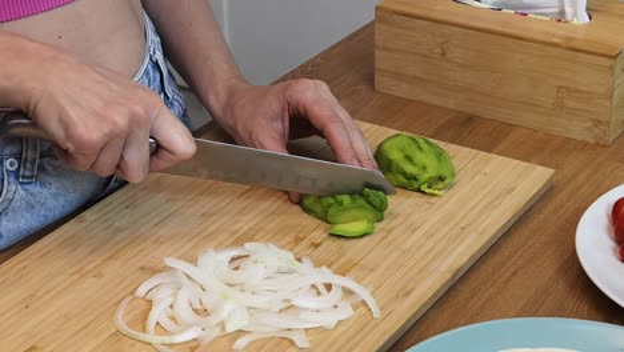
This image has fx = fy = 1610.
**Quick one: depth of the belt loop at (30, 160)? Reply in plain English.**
It's 145 cm away.

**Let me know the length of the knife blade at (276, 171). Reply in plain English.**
Roughly 21 cm at its longest.

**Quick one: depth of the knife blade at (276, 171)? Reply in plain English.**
That's 143 cm.

